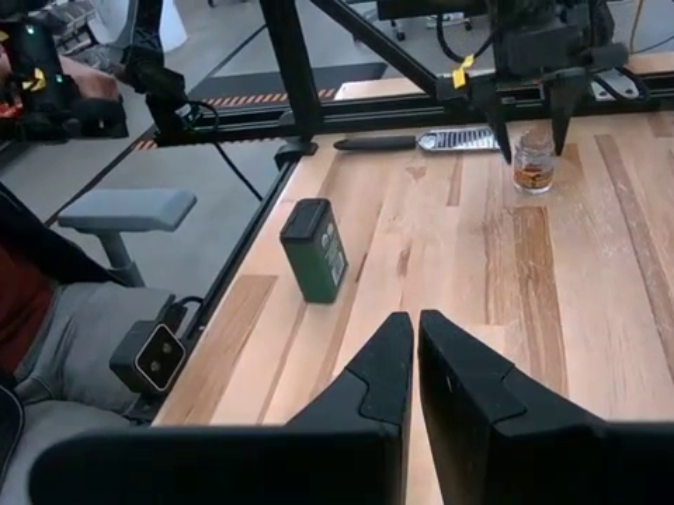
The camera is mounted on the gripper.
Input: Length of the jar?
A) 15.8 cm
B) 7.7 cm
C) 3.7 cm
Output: B
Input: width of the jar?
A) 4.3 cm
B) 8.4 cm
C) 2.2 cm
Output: A
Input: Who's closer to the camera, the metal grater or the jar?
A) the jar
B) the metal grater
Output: A
